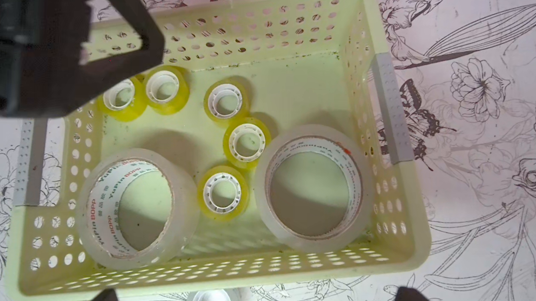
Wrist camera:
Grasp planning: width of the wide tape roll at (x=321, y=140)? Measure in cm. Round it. The wide tape roll at (x=321, y=140): about 9 cm.
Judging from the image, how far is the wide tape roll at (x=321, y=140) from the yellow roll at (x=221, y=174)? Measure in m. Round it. Just about 0.10 m.
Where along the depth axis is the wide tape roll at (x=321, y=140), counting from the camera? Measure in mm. About 253 mm from the camera.
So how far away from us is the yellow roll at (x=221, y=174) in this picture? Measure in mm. The depth is 276 mm.
